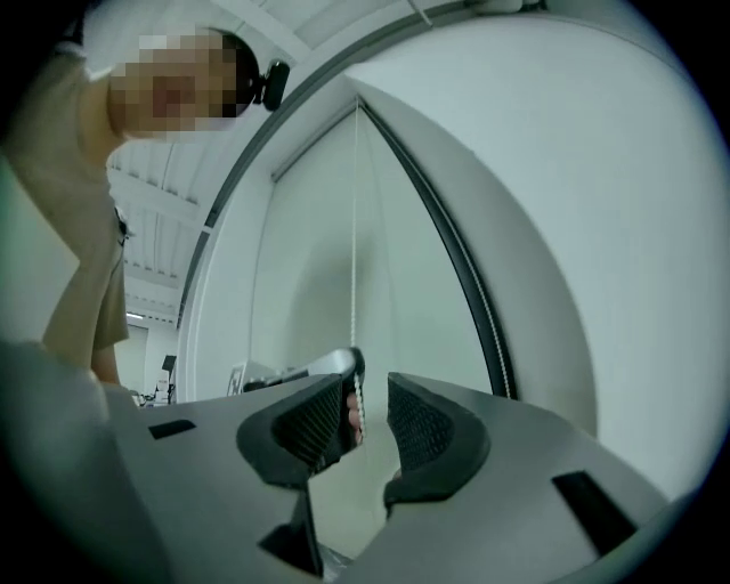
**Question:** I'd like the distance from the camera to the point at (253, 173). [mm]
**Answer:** 890 mm

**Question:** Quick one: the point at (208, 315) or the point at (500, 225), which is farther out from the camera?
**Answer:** The point at (208, 315)

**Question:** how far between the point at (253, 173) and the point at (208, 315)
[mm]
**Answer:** 951 mm

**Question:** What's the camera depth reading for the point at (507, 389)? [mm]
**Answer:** 172 mm

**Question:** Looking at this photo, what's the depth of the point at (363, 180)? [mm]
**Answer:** 463 mm

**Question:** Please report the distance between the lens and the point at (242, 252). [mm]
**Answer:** 713 mm

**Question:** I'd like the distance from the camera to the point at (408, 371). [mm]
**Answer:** 256 mm

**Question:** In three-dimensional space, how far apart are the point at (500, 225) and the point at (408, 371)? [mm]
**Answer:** 284 mm

